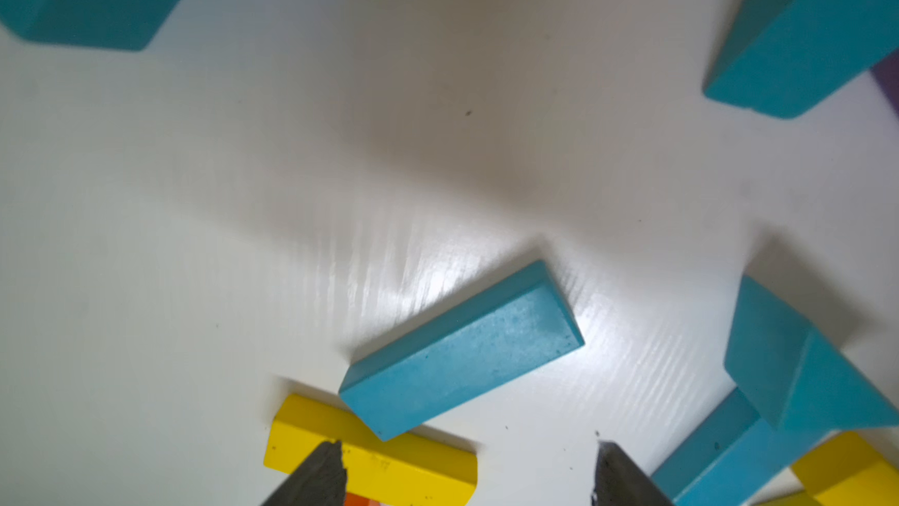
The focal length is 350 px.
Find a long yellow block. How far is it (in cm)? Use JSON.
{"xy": [409, 473], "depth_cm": 14.8}
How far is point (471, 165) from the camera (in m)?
0.108
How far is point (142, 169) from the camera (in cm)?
11.1
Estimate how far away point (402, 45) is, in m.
0.095
